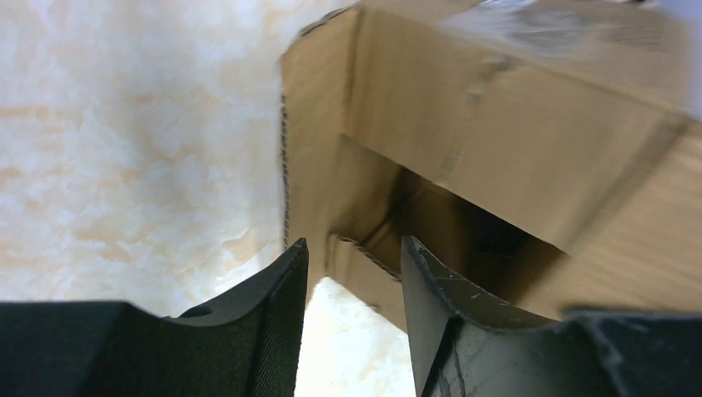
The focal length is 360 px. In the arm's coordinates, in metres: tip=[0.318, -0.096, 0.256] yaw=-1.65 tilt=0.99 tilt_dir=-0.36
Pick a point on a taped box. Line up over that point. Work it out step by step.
Taped box: pixel (491, 131)
Where the gripper would land: (264, 230)
Error right in the image ≈ 0.068 m
Error up in the image ≈ 0.053 m
Image right, in the arm's axes = (cos(yaw), sin(yaw)) = (cos(-1.65), sin(-1.65)) = (-0.079, -0.997)
Image up, in the arm's axes = (-sin(yaw), cos(yaw)) = (0.997, -0.079)
Move = error right × image right + error up × image up = 0.068 × (-0.079, -0.997) + 0.053 × (0.997, -0.079) = (0.047, -0.072) m
Goal = tip + move = (0.318, -0.096) + (0.047, -0.072) = (0.365, -0.168) m
Length of the move = √(0.047² + (-0.072)²) = 0.086 m
Lined up before moving (within 0.02 m)? 0.086 ≥ 0.02, so no
